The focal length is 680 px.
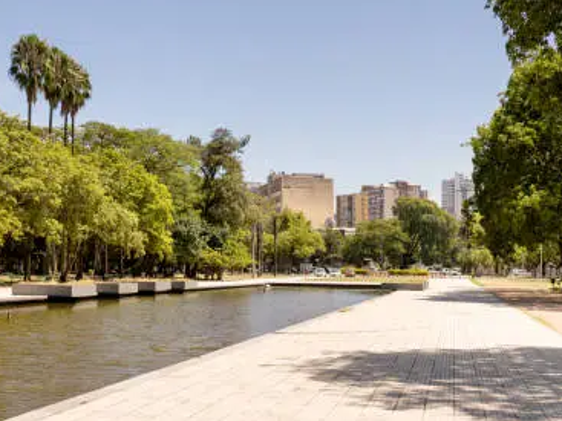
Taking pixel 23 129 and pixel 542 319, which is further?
pixel 23 129

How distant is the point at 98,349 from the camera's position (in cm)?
1624

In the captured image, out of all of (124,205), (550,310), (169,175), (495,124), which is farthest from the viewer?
(169,175)

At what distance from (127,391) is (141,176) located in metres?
49.6

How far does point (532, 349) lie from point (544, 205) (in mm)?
23548

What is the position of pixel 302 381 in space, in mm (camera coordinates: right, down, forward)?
(319, 2580, 10083)

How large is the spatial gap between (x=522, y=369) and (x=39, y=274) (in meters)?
65.6

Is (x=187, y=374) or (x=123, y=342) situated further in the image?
(x=123, y=342)

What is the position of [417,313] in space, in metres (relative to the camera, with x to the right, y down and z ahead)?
(5.09, 3.86, 25.51)

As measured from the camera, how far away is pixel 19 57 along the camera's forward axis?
4977 cm

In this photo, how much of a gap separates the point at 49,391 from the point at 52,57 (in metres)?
45.8

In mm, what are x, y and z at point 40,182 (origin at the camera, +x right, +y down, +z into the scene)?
(-15152, -1738, 41923)

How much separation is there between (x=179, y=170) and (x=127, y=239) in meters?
21.0

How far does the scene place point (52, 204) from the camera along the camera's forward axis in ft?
141

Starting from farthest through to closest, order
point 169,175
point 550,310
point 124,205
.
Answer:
point 169,175 > point 124,205 > point 550,310

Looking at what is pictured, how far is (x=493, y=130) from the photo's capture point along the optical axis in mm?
39577

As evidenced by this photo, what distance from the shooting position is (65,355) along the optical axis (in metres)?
15.0

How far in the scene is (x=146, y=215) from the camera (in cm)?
5698

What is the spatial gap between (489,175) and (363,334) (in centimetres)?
2409

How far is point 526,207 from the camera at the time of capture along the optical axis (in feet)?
121

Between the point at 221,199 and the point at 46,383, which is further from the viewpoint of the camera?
the point at 221,199

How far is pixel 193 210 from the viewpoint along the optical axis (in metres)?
70.3

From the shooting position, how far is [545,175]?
3769cm
